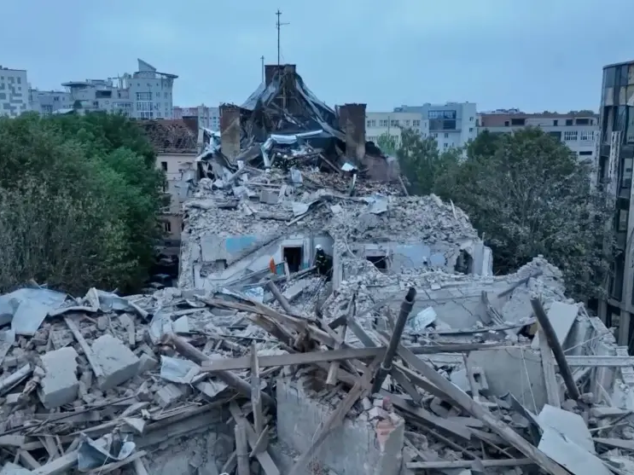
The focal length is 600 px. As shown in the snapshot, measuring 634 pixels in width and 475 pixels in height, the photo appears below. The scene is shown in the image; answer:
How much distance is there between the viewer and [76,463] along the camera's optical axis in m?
5.80

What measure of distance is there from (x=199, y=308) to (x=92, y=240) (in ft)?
25.0

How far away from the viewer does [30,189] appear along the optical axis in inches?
540

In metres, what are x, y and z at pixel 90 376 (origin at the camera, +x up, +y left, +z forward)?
(-1.59, 2.59, 6.73)

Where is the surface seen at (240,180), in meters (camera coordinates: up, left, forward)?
(1.74, 2.34, 18.16)

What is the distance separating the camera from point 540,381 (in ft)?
20.4

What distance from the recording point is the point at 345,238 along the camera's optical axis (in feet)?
40.9

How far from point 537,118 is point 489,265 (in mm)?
44995

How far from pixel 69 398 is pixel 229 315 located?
2646mm

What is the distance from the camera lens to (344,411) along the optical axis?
5419 millimetres

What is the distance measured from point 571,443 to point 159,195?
22.8 meters

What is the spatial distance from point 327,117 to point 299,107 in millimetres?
1257

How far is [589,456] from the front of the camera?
5.12m

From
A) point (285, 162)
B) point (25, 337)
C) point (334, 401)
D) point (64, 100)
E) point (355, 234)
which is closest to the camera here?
point (334, 401)

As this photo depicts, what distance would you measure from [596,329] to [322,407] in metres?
4.06

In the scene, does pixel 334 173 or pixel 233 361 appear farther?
pixel 334 173

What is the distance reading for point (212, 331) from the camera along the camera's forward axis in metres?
7.94

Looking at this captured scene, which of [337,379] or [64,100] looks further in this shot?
[64,100]

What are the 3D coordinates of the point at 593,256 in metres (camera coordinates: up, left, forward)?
(-0.54, -7.91, 17.53)

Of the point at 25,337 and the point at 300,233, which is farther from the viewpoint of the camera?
the point at 300,233

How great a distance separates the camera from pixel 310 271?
12.9m

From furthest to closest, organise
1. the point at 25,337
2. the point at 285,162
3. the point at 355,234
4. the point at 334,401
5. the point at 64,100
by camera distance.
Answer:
the point at 64,100, the point at 285,162, the point at 355,234, the point at 25,337, the point at 334,401

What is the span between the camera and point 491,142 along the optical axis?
100 feet
